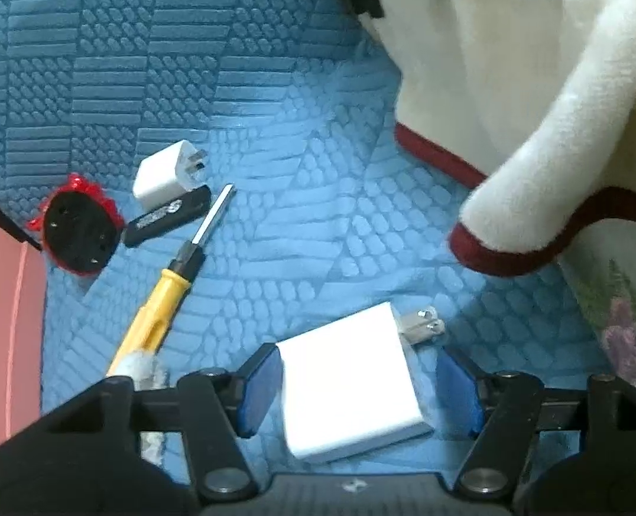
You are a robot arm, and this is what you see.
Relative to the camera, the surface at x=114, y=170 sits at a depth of 14 inches.
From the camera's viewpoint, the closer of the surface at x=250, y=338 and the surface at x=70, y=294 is the surface at x=250, y=338.
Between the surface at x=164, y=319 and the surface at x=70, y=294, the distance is 6 inches.
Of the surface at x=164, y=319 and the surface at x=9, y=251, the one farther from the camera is the surface at x=9, y=251.
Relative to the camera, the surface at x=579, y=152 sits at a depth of 3 inches.
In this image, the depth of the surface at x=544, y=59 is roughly 4 inches.
